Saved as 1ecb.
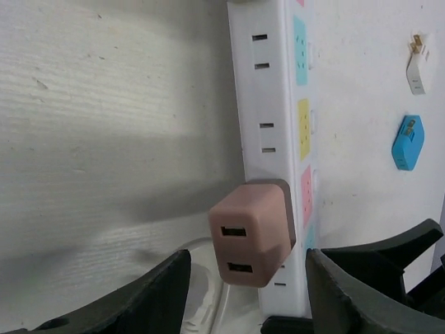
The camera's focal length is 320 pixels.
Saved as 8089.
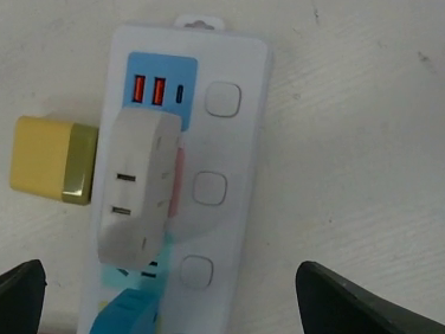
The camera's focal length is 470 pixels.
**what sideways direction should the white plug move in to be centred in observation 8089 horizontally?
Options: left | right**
right

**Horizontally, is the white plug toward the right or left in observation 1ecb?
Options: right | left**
right

